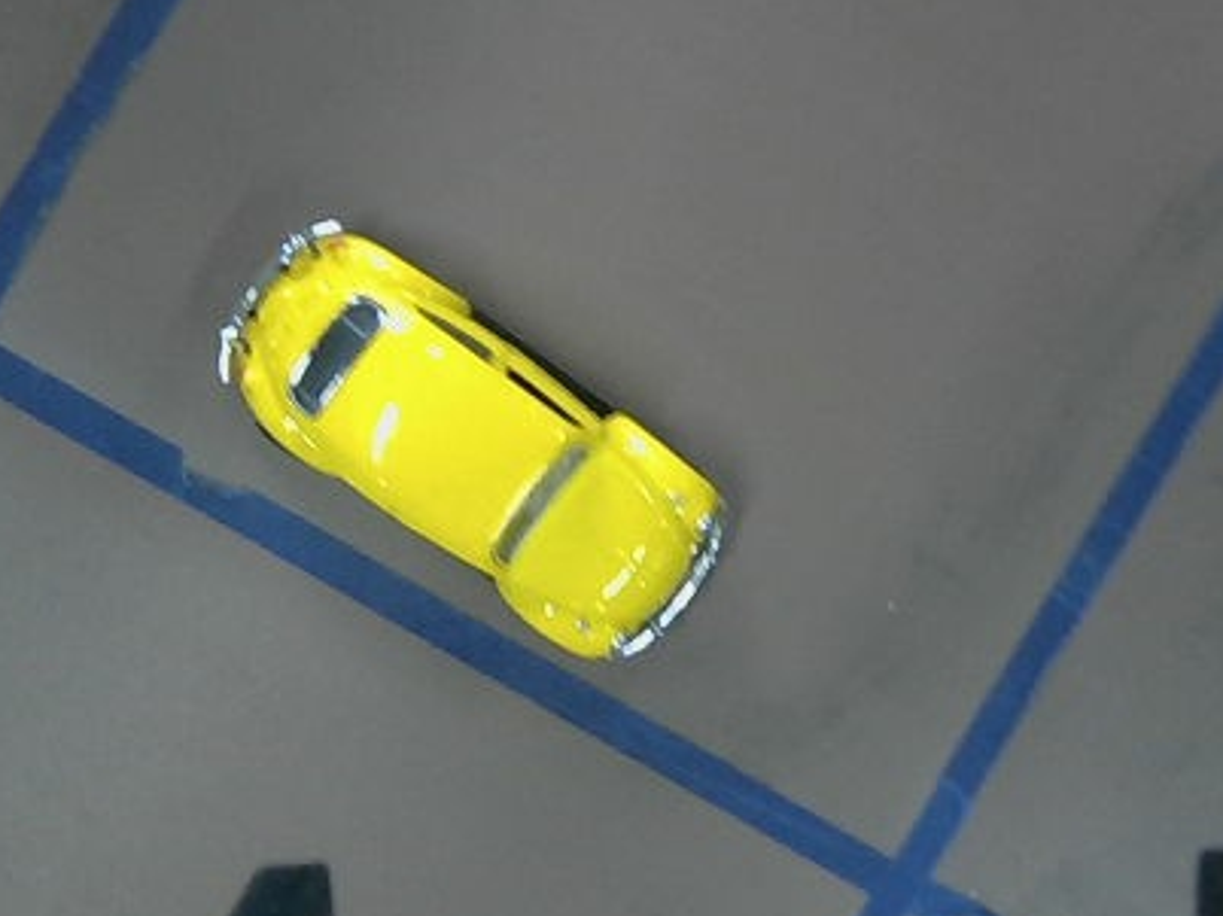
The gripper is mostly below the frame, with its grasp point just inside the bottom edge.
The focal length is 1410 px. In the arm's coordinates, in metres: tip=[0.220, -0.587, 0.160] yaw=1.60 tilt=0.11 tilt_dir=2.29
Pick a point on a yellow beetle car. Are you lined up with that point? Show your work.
Yellow beetle car: pixel (357, 360)
Spot straight below the gripper: (651, 629)
Error right in the image ≈ -0.060 m
Error up in the image ≈ 0.060 m
Image right, in the arm's axes = (cos(yaw), sin(yaw)) = (cos(1.60), sin(1.60)) = (-0.029, 1.000)
Image up, in the arm's axes = (-sin(yaw), cos(yaw)) = (-1.000, -0.029)
Move = error right × image right + error up × image up = -0.060 × (-0.029, 1.000) + 0.060 × (-1.000, -0.029) = (-0.058, -0.062) m
Goal = tip + move = (0.220, -0.587) + (-0.058, -0.062) = (0.162, -0.649) m
Length of the move = √((-0.058)² + (-0.062)²) = 0.085 m
Lined up (within 0.02 m)? 0.085 ≥ 0.02, so no
